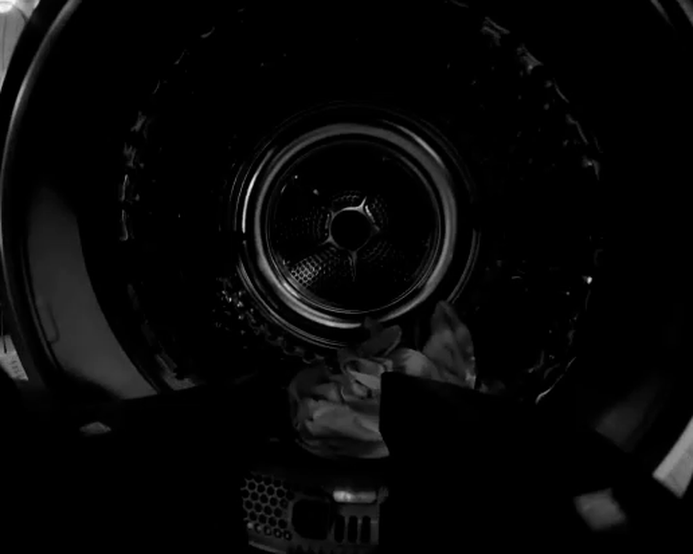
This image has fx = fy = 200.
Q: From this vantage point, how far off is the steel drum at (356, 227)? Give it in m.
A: Depth: 0.481 m.
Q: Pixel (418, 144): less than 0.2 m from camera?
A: no
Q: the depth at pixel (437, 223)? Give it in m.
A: Roughly 0.452 m.
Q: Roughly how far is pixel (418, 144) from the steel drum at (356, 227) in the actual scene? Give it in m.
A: Around 0.248 m, point to point.
